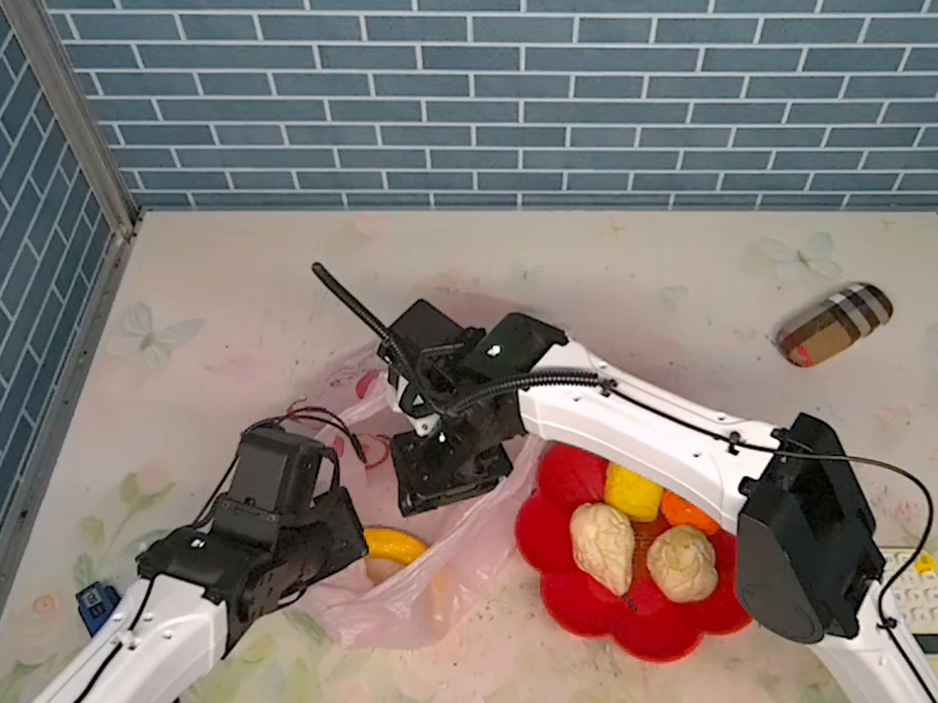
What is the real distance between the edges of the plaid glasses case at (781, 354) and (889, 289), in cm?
17.2
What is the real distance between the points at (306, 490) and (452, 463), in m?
0.132
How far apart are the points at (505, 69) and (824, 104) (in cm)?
40.9
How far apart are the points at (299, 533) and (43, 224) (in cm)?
60.9
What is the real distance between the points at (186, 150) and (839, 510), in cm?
95.3
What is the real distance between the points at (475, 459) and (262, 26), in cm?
60.0
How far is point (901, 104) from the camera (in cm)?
113.8
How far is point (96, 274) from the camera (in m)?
1.214
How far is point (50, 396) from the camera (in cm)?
109.2
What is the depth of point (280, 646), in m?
0.865
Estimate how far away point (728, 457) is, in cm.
57.1
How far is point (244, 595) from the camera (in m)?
0.604
